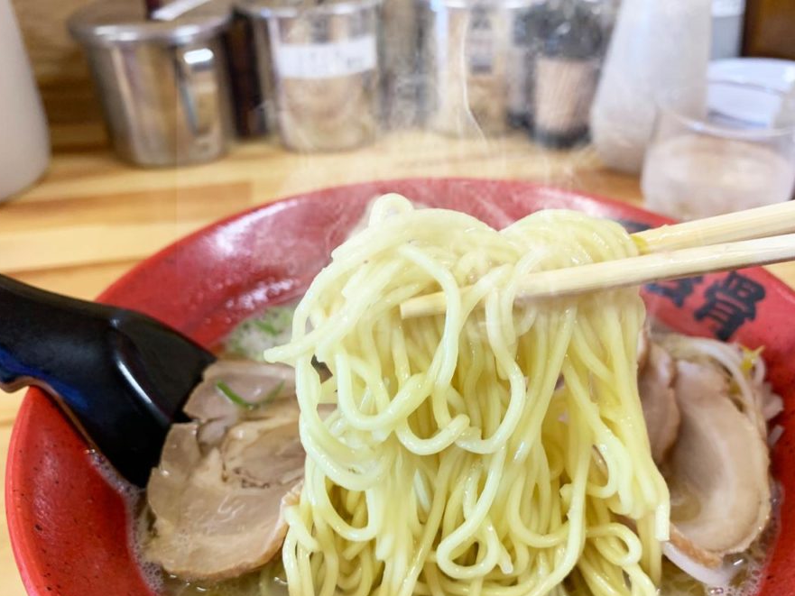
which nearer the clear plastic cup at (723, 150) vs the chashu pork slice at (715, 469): the chashu pork slice
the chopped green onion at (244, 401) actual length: 19 mm
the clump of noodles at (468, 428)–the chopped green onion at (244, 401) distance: 98 mm
